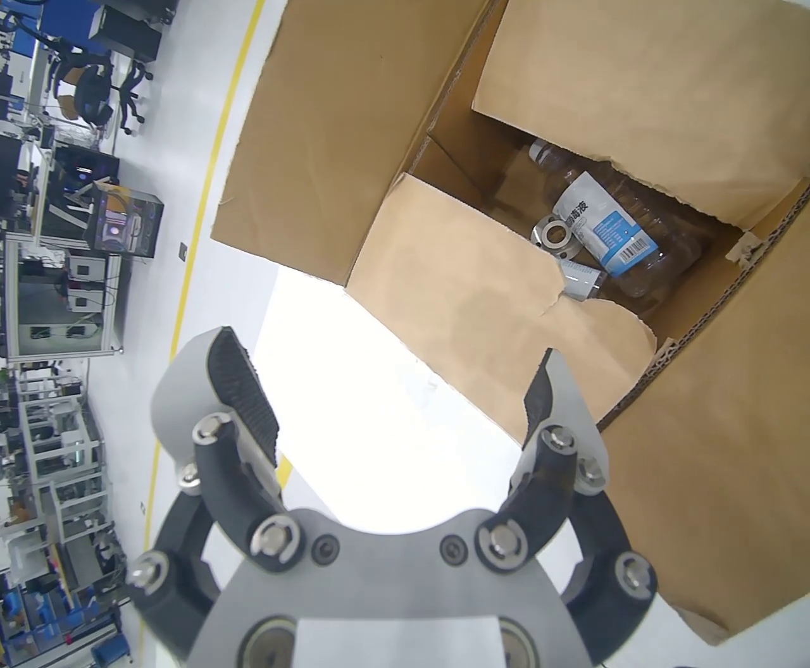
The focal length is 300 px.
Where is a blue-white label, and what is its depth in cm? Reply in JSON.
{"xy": [595, 216], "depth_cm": 26.6}
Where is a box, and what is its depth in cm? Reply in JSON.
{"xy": [403, 77], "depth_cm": 22.9}
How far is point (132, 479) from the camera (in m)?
2.94
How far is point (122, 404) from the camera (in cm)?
296.0
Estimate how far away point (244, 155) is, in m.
0.22
